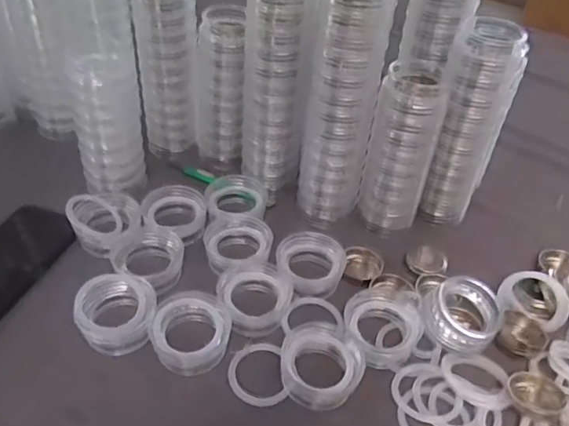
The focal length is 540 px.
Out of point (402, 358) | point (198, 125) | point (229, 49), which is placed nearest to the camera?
point (402, 358)

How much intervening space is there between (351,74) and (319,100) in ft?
0.14

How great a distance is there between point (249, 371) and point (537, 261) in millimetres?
337

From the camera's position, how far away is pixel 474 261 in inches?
23.54

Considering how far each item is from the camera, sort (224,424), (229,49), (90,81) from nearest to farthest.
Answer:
(224,424), (90,81), (229,49)

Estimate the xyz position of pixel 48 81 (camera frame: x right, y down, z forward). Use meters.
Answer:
(-0.294, -0.164, 0.667)

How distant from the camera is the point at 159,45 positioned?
605 mm

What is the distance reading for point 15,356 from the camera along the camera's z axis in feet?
1.46

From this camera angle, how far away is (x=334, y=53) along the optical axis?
49.7cm

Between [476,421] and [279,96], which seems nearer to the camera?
[476,421]

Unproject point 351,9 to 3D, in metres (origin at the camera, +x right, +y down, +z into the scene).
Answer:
(0.058, -0.177, 0.468)

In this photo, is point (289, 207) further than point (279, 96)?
Yes

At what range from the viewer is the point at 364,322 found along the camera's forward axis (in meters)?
0.51

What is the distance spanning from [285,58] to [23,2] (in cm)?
30.8

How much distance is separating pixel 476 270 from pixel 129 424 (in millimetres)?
387

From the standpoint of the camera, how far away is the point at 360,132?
55.2 cm

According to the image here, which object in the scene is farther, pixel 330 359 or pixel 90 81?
pixel 90 81

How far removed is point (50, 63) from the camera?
65.4cm

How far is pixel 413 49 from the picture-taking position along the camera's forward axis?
585mm

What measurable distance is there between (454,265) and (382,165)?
5.58 inches

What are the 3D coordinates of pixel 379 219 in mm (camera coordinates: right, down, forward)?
(108, 7, 612)

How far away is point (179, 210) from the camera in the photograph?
2.024ft

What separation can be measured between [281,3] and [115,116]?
21.1 cm
